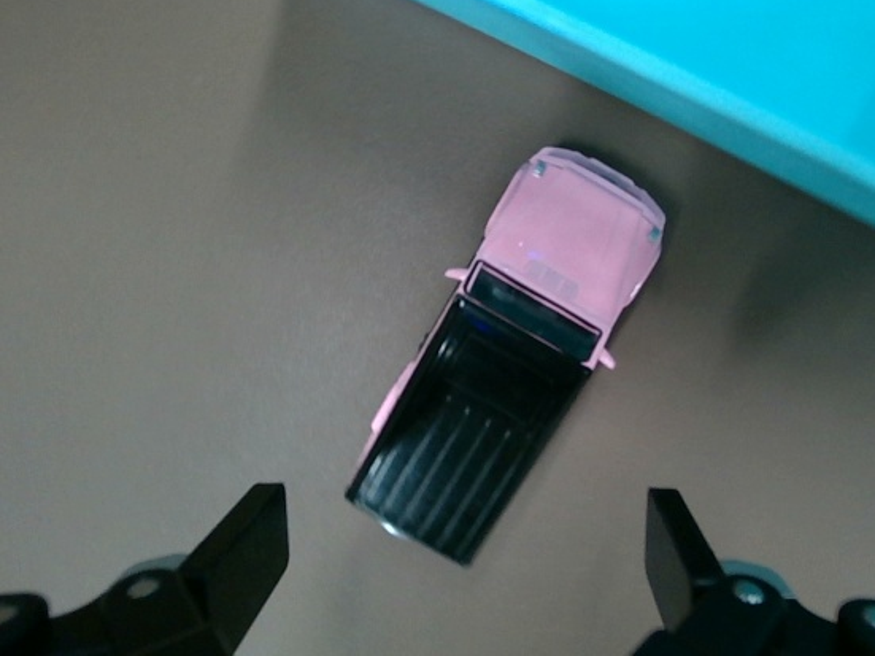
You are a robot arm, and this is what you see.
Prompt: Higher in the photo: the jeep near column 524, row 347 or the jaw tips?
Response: The jeep near column 524, row 347

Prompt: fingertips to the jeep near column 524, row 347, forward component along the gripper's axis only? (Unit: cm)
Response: Approximately 1.7cm

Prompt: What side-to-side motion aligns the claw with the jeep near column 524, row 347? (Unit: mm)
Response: Right by 15mm

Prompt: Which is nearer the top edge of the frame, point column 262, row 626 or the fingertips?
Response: The fingertips

